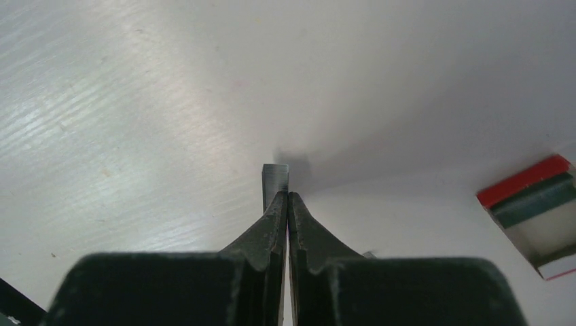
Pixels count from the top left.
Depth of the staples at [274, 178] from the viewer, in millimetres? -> 151 mm
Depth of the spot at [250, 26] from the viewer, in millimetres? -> 116 mm
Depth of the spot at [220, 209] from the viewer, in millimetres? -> 169 mm
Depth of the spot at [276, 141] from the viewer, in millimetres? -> 142 mm
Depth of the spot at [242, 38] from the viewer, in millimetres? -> 119 mm
